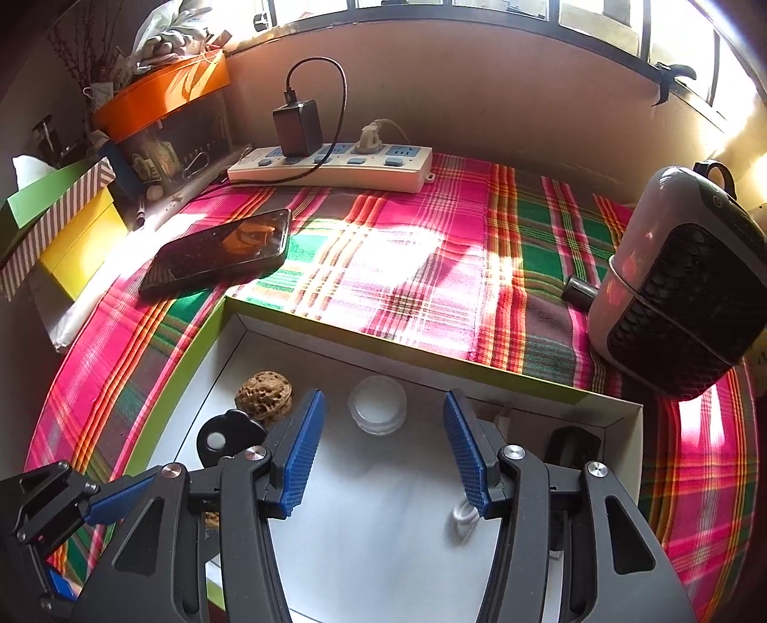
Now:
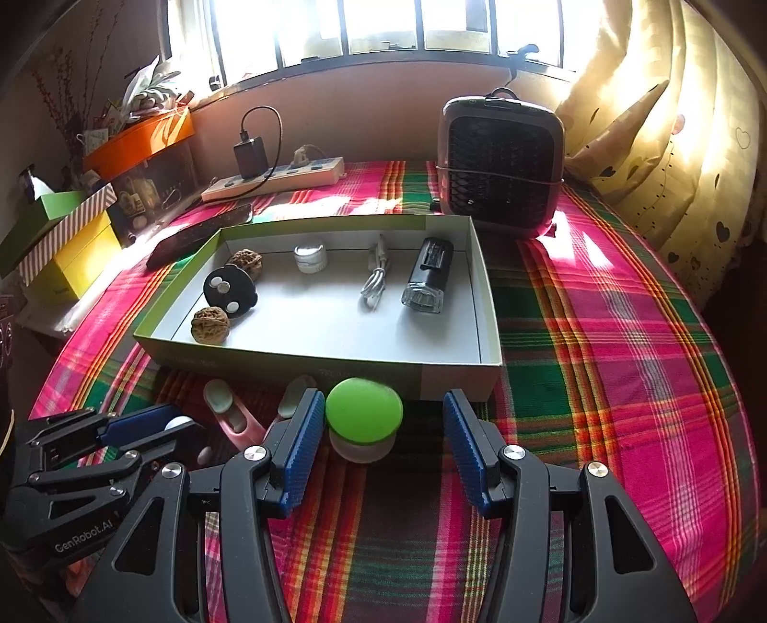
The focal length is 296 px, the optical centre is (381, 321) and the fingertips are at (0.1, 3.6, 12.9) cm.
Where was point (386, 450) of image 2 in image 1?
out of view
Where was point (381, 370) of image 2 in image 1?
out of view
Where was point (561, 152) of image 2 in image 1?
[759, 322]
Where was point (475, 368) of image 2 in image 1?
out of view
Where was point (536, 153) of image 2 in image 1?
[738, 312]
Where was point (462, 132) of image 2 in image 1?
[677, 248]
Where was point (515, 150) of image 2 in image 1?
[724, 300]
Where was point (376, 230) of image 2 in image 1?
[491, 387]
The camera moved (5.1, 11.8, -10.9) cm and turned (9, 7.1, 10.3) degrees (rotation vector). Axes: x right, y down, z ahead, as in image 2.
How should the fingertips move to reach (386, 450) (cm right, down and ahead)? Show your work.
Match in image 1: out of view, so can't triangulate
Depth ≈ 12.2 cm
Right of the camera ≈ 0.2 cm
Down from the camera ≈ 5.7 cm
From the fingertips = (right, down, depth) − fingertips = (0.2, 5.7, 12.2) − (0.1, 3.6, 12.9) = (0.1, 2.1, -0.7) cm
Would the fingertips close on that exact spot? maybe
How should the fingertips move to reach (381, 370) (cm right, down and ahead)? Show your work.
Match in image 1: out of view, so can't triangulate
Depth ≈ 13.6 cm
Right of the camera = (x − centre x) × depth ÷ focal length = (381 − 381) × 13.6 ÷ 296 = 0.0 cm
Down from the camera = (y − centre y) × depth ÷ focal length = (370 − 321) × 13.6 ÷ 296 = 2.3 cm
From the fingertips = (right, down, depth) − fingertips = (0.0, 2.3, 13.6) − (0.1, 3.6, 12.9) = (-0.1, -1.3, 0.7) cm
Would the fingertips close on that exact spot? maybe
